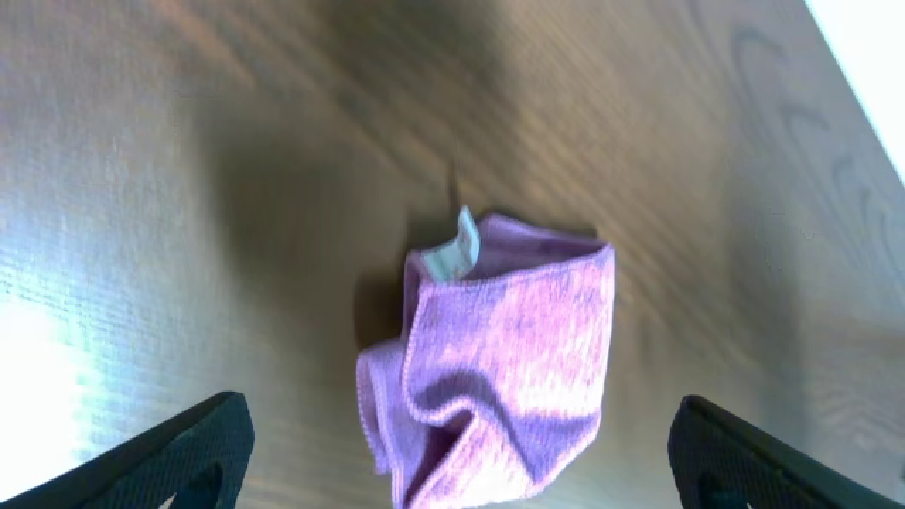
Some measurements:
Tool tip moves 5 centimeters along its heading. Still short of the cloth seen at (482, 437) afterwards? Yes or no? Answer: Yes
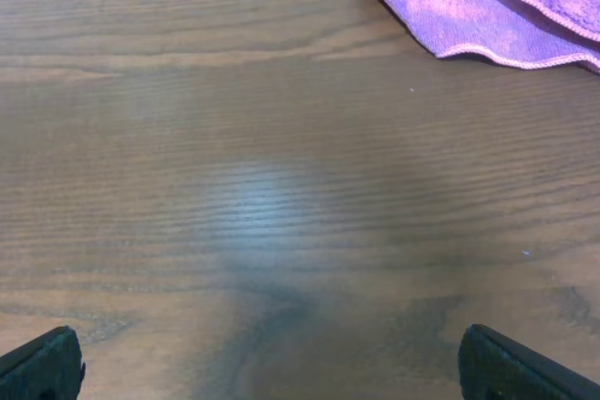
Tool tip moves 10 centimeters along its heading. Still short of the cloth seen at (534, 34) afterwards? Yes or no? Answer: Yes
